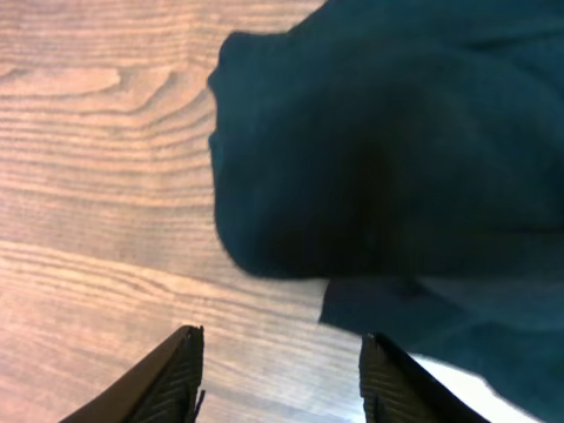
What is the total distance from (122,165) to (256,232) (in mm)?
98

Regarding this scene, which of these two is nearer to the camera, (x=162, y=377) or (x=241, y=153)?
(x=162, y=377)

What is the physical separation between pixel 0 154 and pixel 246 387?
23.7 centimetres

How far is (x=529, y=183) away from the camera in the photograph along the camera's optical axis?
0.533 ft

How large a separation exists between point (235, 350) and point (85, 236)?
12.8 centimetres

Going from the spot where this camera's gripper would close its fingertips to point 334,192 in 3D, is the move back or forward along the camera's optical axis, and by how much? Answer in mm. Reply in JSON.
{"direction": "forward", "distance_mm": 101}

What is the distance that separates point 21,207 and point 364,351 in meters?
0.278

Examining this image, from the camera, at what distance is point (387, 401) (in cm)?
7.4

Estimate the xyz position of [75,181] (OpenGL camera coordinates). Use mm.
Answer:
(-138, 20, -255)

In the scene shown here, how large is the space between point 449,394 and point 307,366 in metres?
0.172

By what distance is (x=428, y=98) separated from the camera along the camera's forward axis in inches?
6.79

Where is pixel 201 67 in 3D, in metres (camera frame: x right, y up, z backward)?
(-0.045, 0.081, -0.215)

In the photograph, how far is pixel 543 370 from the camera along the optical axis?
0.165m

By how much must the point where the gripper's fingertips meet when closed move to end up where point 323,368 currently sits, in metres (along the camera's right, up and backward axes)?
(0.024, -0.057, -0.125)

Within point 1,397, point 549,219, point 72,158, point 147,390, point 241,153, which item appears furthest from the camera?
point 1,397

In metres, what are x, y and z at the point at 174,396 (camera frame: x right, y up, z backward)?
(-0.021, -0.037, -0.075)

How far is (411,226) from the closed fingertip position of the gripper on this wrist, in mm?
111

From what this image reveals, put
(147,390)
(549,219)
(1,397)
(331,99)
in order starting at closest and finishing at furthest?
(147,390), (549,219), (331,99), (1,397)

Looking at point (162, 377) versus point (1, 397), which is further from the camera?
point (1, 397)

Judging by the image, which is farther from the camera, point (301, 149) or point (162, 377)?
point (301, 149)

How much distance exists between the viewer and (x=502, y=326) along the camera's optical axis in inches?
6.70

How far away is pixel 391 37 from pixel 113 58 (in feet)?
0.537

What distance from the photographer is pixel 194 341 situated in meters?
0.091

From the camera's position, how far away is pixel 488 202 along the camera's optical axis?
6.65 inches

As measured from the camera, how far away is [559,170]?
0.157 metres

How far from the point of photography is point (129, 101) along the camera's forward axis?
9.17 inches

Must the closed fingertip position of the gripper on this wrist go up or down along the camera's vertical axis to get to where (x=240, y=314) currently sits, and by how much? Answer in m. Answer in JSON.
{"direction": "down", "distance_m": 0.028}
